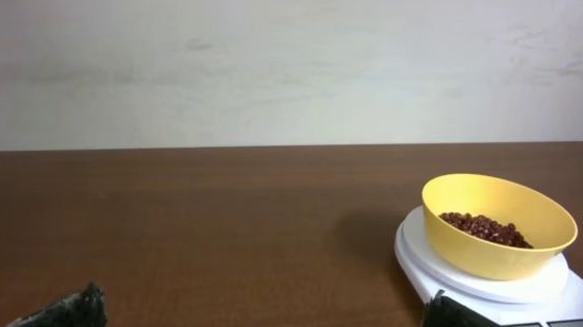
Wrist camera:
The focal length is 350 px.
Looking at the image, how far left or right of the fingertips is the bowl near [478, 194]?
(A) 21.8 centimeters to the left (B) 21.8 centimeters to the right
(B) 21.8 centimeters to the right
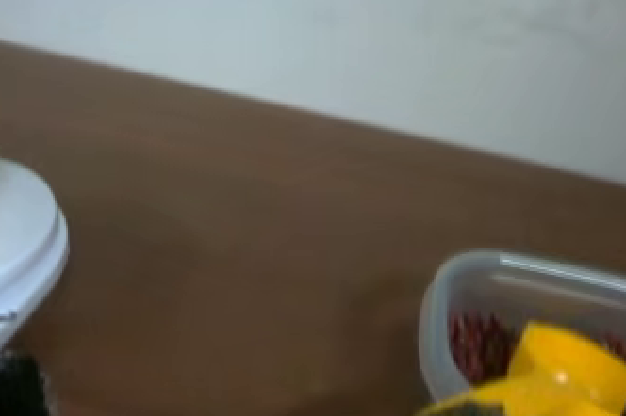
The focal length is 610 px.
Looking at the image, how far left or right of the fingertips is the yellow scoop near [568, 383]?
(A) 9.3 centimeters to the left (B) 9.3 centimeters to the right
(B) 9.3 centimeters to the right
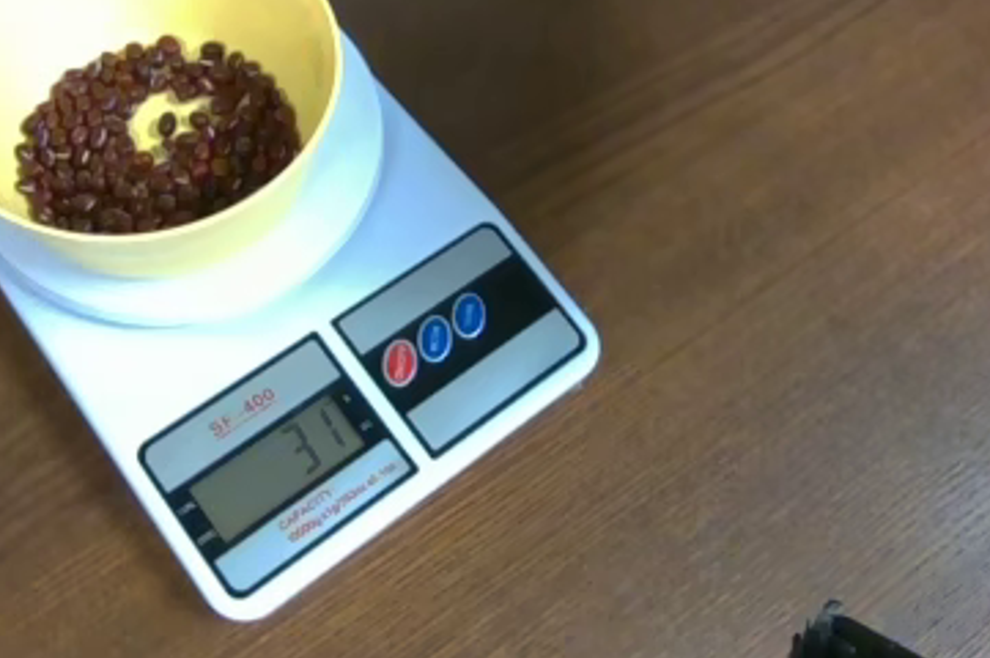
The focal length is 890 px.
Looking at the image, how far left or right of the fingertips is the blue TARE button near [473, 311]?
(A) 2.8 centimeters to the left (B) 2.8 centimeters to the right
(B) 2.8 centimeters to the right
